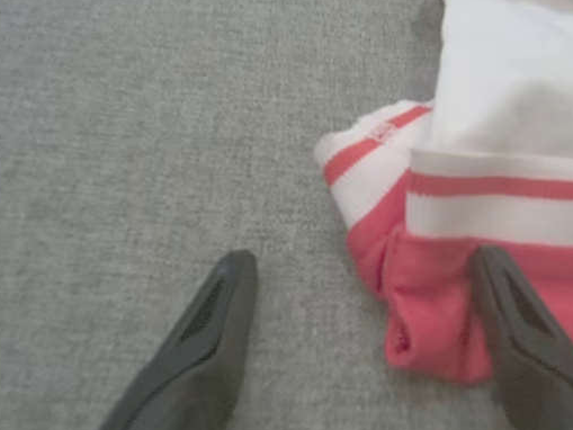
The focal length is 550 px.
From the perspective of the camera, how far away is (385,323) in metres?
0.098

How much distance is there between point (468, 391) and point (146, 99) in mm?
93

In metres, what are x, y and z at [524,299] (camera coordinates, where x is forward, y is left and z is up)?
(0.085, -0.038, -0.014)

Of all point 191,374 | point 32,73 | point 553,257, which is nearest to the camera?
point 191,374

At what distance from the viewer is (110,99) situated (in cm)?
12.9

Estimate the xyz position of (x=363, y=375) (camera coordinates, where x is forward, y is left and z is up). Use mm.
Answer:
(93, -13, -27)

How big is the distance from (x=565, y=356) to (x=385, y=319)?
0.033m

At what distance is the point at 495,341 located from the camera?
8.3cm

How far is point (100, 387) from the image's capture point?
0.091 m

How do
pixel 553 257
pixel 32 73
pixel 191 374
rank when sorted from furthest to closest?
pixel 32 73 > pixel 553 257 > pixel 191 374

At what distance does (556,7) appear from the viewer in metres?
0.133

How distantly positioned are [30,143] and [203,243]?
0.044m

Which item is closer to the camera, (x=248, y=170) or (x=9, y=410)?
(x=9, y=410)

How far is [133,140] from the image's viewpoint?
0.122 meters

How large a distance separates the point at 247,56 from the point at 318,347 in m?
0.079

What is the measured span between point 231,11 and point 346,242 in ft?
0.261

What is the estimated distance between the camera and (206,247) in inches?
4.19

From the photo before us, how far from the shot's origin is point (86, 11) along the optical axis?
149 millimetres

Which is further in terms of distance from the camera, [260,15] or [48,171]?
[260,15]

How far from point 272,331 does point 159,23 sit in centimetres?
9.2

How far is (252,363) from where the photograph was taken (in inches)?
3.67

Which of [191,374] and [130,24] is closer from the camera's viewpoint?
[191,374]

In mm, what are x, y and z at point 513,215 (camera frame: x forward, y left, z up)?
(100, -43, 0)
